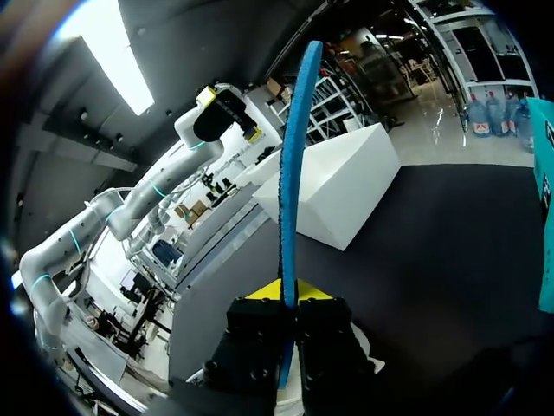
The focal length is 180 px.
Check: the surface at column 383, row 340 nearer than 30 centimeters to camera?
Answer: yes
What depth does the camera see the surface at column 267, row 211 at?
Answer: 63.3 centimeters
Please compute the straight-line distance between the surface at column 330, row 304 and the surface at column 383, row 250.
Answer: 26.3 centimeters
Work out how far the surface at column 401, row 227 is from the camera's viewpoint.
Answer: 30.2 centimeters
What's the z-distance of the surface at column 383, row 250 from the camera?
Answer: 29.6 centimeters
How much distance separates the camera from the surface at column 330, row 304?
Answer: 8.1 centimeters
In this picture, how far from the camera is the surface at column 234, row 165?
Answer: 382.1 centimeters
